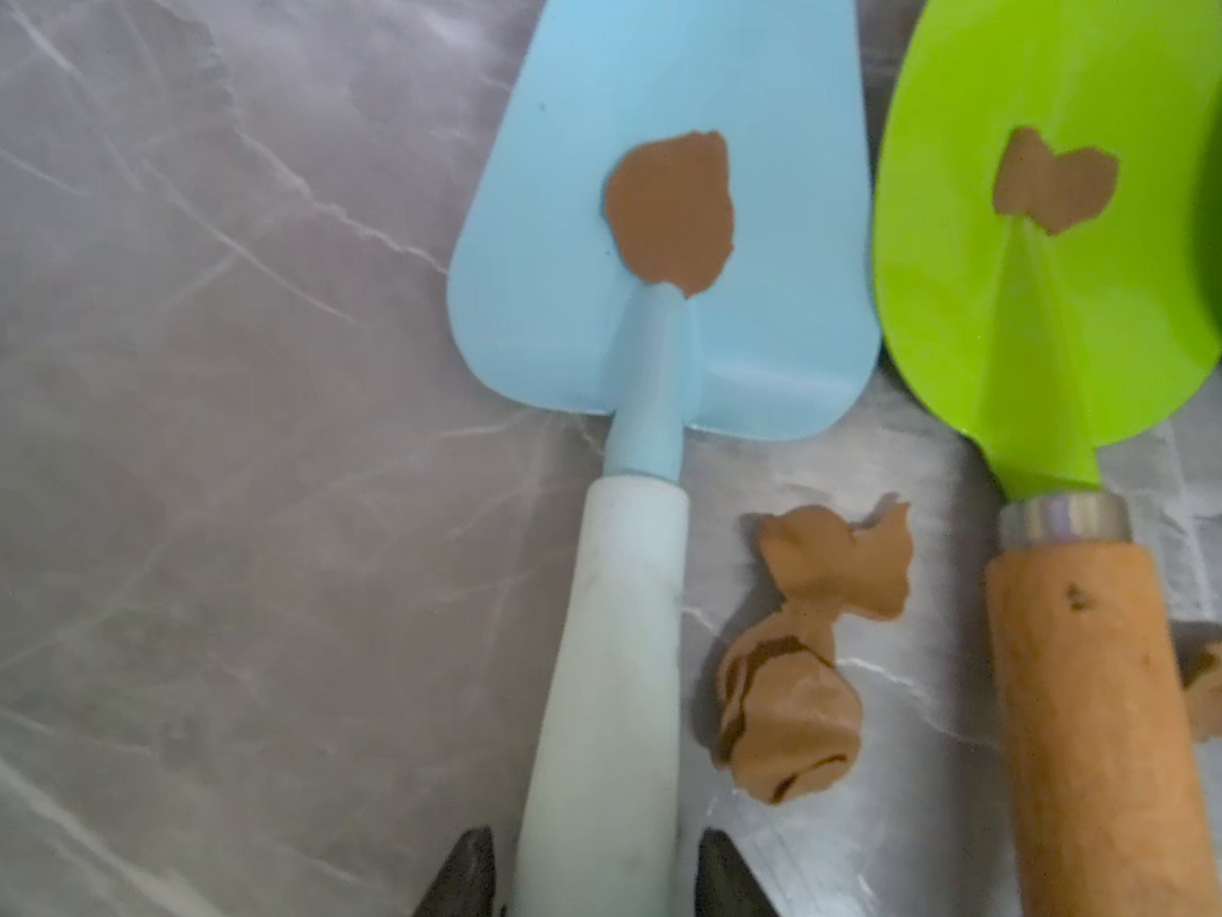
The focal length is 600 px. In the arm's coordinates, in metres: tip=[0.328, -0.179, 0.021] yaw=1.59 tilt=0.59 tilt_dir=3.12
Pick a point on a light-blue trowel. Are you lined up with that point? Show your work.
Light-blue trowel: pixel (752, 360)
Spot straight below the gripper: (591, 871)
Gap right in the picture ≈ 0.029 m
Gap up in the picture ≈ 0.079 m
Picture right, in the arm's axes = (cos(yaw), sin(yaw)) = (cos(1.59), sin(1.59)) = (-0.019, 1.000)
Picture up, in the arm's axes = (-sin(yaw), cos(yaw)) = (-1.000, -0.019)
Move = gap right * picture right + gap up * picture up = 0.029 * (-0.019, 1.000) + 0.079 * (-1.000, -0.019) = (-0.080, 0.027) m
Target = tip + move = (0.328, -0.179) + (-0.080, 0.027) = (0.248, -0.152) m
Length of the move = sqrt((-0.080)^2 + 0.027^2) = 0.084 m
Lined up (within 0.02 m)? 0.084 >= 0.02, so no
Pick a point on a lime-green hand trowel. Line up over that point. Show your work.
Lime-green hand trowel: pixel (1056, 284)
Spot straight below the gripper: (591, 871)
Gap right in the picture ≈ 0.086 m
Gap up in the picture ≈ 0.093 m
Picture right, in the arm's axes = (cos(yaw), sin(yaw)) = (cos(1.59), sin(1.59)) = (-0.019, 1.000)
Picture up, in the arm's axes = (-sin(yaw), cos(yaw)) = (-1.000, -0.019)
Move = gap right * picture right + gap up * picture up = 0.086 * (-0.019, 1.000) + 0.093 * (-1.000, -0.019) = (-0.095, 0.084) m
Target = tip + move = (0.328, -0.179) + (-0.095, 0.084) = (0.233, -0.095) m
Length of the move = sqrt((-0.095)^2 + 0.084^2) = 0.127 m
Lined up to begin with (within 0.02 m)? 0.127 >= 0.02, so no
